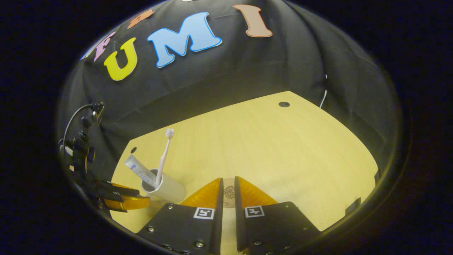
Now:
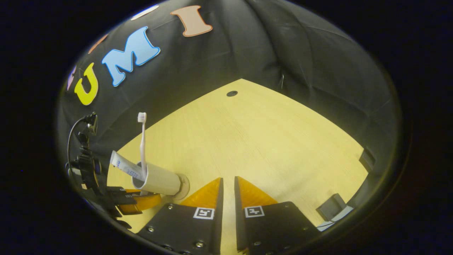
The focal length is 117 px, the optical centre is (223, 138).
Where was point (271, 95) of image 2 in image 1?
[317, 113]
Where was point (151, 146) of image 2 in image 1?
[185, 137]
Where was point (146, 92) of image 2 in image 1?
[194, 82]
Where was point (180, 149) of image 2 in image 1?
[219, 146]
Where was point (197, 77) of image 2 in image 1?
[250, 79]
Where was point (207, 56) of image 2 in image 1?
[263, 61]
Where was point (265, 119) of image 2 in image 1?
[310, 136]
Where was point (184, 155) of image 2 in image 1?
[223, 154]
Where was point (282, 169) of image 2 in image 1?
[317, 186]
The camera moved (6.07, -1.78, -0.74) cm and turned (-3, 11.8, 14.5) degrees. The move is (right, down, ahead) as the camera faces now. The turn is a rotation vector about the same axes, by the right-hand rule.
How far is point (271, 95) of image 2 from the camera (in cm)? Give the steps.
In image 1: (317, 113)
Lens distortion: too large to triangulate
Estimated depth ≈ 39.4 cm
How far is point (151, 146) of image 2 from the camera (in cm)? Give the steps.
In image 1: (185, 137)
Lens distortion: too large to triangulate
Estimated depth ≈ 42.6 cm
